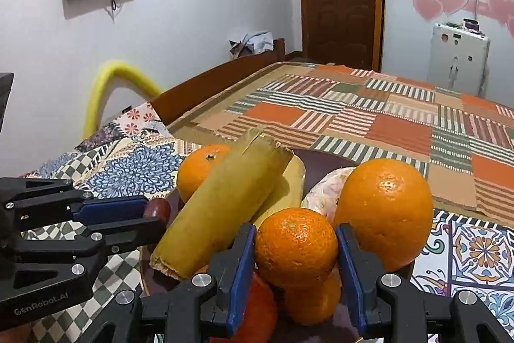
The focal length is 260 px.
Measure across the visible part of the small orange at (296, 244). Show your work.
Real span: about 3.4 cm
Edge pixels: (296, 207), (296, 288)
Apparent span = 288 - 207 = 81 px
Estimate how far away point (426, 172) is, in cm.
54.5
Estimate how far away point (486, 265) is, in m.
0.154
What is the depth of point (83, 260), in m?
0.092
